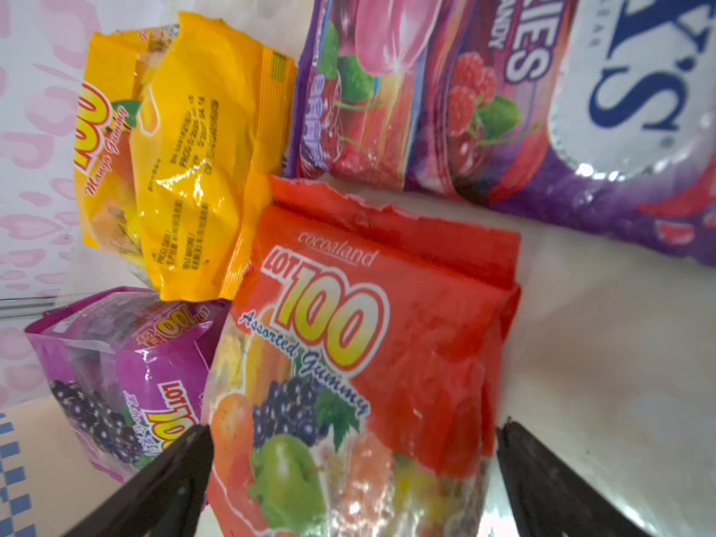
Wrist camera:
If tape were laid horizontally from the left edge of the picture, which would it reach only using more tape, the yellow packet located at (210, 135) or the red snack packet located at (351, 398)? Format: JSON
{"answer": "the red snack packet"}
From the camera's view, is the claim 'the red snack packet located at (351, 398) is not right of the purple packet located at (124, 347)' mistaken? Format: JSON
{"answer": "yes"}
If the screen darkens row by row starting at the bottom, which of the yellow packet located at (210, 135) or the purple packet located at (124, 347) goes dark first? Format: JSON
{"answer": "the purple packet"}
